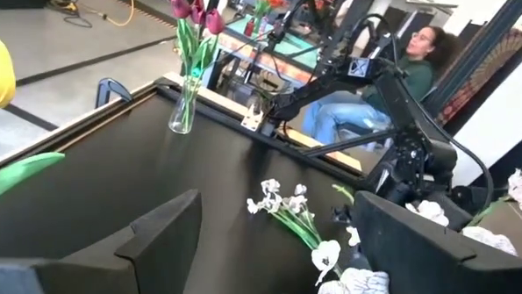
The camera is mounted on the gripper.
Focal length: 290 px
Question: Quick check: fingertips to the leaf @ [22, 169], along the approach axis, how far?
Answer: 6.3 cm

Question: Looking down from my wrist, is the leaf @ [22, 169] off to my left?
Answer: yes

